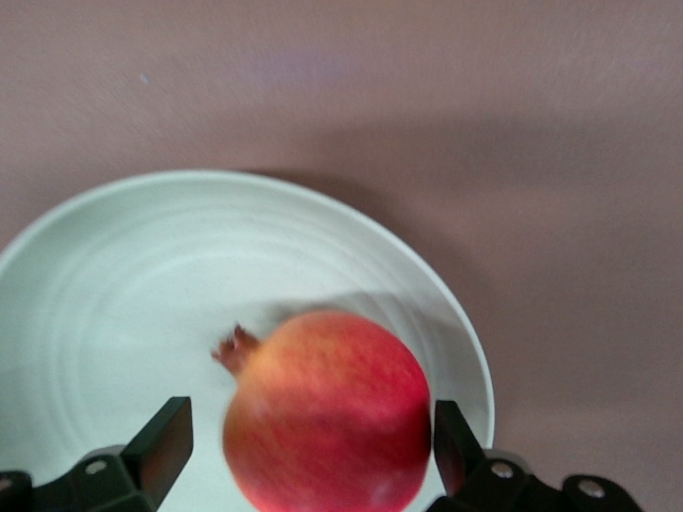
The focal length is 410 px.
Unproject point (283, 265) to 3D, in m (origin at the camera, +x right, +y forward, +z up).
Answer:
(-0.027, 0.180, -0.003)

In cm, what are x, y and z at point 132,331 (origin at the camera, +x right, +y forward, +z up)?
(-9.9, 19.2, -3.4)

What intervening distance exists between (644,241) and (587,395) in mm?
80

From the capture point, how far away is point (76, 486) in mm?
99

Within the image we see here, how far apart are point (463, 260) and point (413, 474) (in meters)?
0.091

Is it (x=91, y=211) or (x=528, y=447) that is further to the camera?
(x=528, y=447)

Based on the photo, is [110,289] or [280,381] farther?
[110,289]

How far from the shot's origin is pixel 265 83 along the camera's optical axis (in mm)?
163

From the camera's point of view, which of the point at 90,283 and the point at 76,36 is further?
the point at 90,283

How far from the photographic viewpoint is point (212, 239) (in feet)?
0.578

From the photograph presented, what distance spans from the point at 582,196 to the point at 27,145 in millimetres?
235

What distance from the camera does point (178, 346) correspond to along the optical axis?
195 millimetres

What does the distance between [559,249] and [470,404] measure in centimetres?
8.0

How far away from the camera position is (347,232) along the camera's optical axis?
0.538ft

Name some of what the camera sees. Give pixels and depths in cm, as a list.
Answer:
- pomegranate (330,411): 12.8 cm

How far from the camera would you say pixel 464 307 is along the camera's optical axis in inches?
7.49

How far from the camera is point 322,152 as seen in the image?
17.0cm

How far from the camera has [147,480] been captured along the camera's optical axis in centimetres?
11.6
